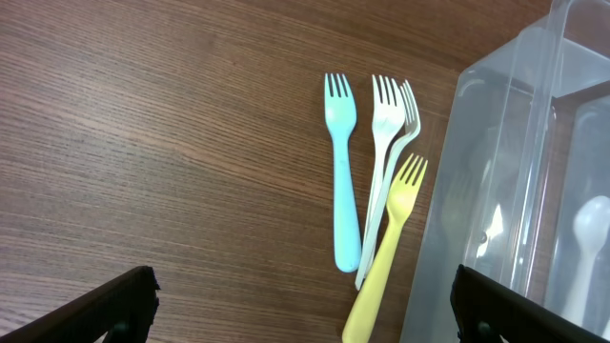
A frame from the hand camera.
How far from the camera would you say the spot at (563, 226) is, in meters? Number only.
0.295
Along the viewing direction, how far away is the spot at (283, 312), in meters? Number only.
0.231
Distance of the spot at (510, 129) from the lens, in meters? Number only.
0.291
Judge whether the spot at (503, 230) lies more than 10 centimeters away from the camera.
yes
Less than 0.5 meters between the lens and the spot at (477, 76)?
yes
